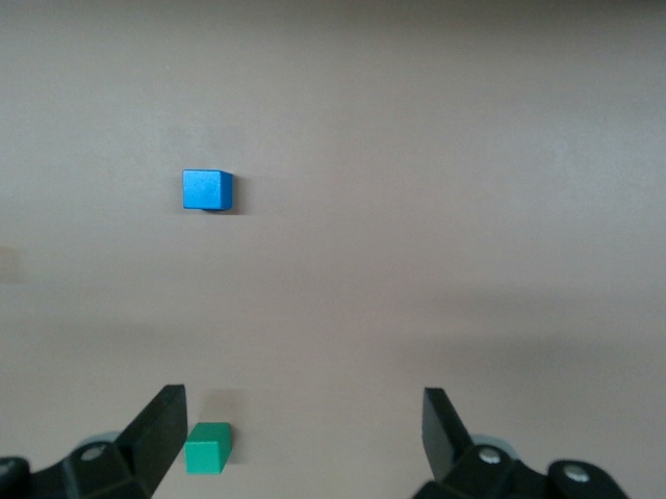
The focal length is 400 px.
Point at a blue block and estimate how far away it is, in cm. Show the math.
Location: (206, 187)
Edges: (183, 190), (232, 190)
Size in the image = 232 - 183 = 49 px
True size: about 6.2 cm
Depth = focal length * true size / size in the image = 400 * 6.2 / 49 = 50.6 cm
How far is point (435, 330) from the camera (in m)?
0.57
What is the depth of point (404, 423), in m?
0.58
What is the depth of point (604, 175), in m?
0.53
